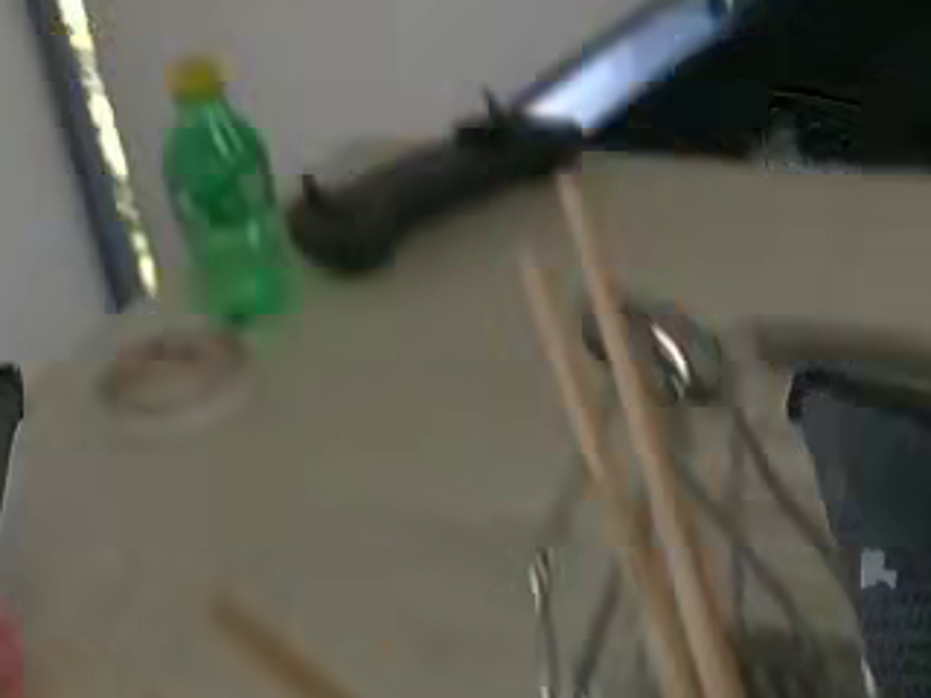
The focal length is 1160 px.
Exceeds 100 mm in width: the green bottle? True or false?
false
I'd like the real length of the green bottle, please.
roughly 160 mm
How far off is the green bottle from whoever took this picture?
roughly 656 mm
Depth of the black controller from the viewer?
roughly 721 mm
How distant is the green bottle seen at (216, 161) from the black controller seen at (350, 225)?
roughly 106 mm
